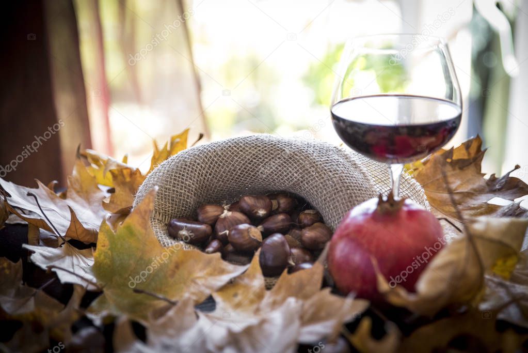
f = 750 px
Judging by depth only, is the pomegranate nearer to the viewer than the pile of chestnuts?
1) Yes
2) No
1)
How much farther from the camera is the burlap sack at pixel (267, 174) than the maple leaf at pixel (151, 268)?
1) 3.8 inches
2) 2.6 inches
1)
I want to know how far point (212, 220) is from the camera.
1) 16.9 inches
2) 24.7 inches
2)
